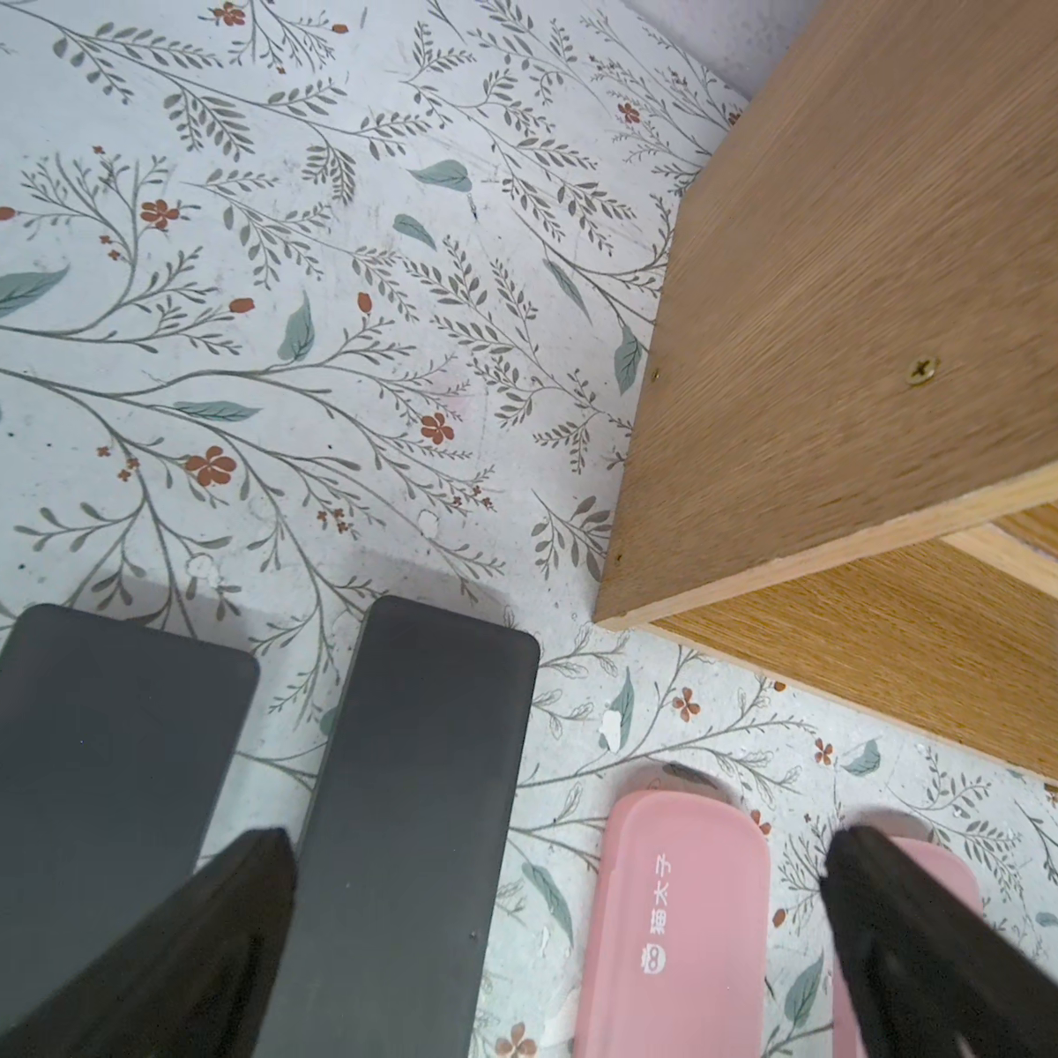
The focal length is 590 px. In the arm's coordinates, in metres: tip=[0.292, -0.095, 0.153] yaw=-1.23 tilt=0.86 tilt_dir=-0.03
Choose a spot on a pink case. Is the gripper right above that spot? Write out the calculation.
Pink case: pixel (672, 982)
Where the gripper would land: (438, 791)
Gap right in the picture ≈ 0.097 m
Gap up in the picture ≈ -0.068 m
Picture right, in the arm's axes = (cos(yaw), sin(yaw)) = (cos(-1.23), sin(-1.23)) = (0.334, -0.942)
Picture up, in the arm's axes = (-sin(yaw), cos(yaw)) = (0.942, 0.334)
Move = gap right * picture right + gap up * picture up = 0.097 * (0.334, -0.942) + (-0.068) * (0.942, 0.334) = (-0.032, -0.114) m
New position = tip + move = (0.292, -0.095) + (-0.032, -0.114) = (0.260, -0.209) m
Length of the move = sqrt((-0.032)^2 + (-0.114)^2) = 0.118 m
Lined up (within 0.02 m)? 0.118 >= 0.02, so no
